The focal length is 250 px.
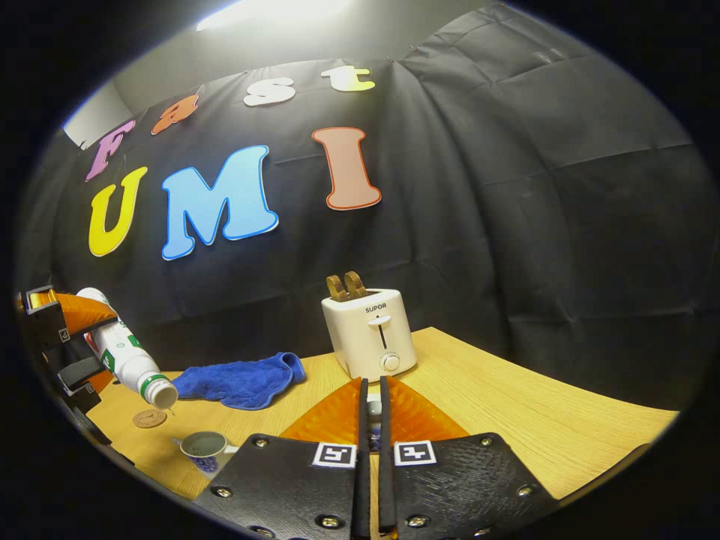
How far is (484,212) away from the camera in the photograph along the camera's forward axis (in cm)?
51.4

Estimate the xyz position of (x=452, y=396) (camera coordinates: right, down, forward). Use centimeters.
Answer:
(12.8, 19.9, 27.5)

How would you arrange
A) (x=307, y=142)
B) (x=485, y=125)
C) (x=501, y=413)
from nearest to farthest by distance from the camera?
(x=501, y=413) → (x=485, y=125) → (x=307, y=142)

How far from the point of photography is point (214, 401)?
351 millimetres

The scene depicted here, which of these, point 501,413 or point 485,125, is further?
point 485,125

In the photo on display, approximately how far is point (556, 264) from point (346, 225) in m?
0.528

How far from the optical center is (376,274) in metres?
0.660

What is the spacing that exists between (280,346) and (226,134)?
0.761m

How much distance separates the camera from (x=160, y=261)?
1.679 feet

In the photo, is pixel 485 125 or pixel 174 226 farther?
pixel 174 226

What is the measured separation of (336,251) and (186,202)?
1.551ft

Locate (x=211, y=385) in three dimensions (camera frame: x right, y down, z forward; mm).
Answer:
(-316, 271, 382)

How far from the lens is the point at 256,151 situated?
0.590 m

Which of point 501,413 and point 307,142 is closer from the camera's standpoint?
point 501,413

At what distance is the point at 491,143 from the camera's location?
452 millimetres

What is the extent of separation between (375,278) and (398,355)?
0.308 m

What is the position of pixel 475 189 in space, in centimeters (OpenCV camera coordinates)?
(28.7, -23.2, 52.7)

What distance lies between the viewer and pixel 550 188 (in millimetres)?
359

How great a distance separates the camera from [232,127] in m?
0.580

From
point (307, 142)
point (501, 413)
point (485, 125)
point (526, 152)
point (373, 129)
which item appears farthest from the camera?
point (373, 129)

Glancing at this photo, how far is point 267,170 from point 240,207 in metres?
0.142

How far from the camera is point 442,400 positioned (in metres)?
0.275

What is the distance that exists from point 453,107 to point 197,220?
817mm
